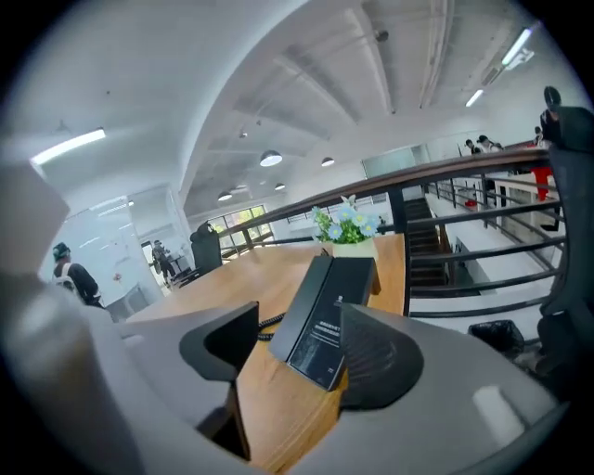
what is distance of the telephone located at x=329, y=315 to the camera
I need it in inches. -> 7.1 inches
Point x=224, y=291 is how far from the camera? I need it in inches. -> 19.9 inches
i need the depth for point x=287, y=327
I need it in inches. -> 7.8 inches
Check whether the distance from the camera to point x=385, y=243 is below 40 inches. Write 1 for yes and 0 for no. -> 1
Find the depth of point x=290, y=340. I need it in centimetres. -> 18.1 centimetres
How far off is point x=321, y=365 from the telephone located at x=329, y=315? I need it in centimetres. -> 6.6 centimetres
